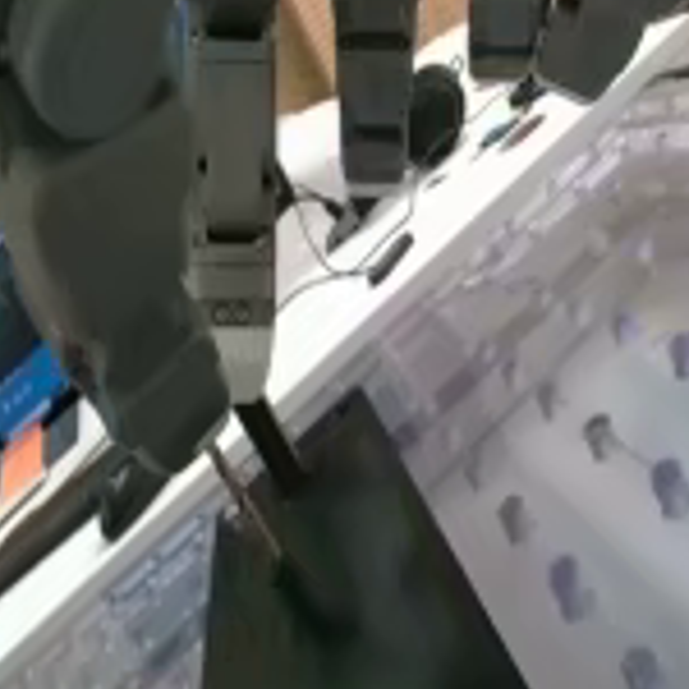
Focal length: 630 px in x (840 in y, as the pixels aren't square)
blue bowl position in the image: not in the image
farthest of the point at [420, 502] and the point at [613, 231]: point at [613, 231]
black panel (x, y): [360, 631]
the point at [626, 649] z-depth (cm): 10.5
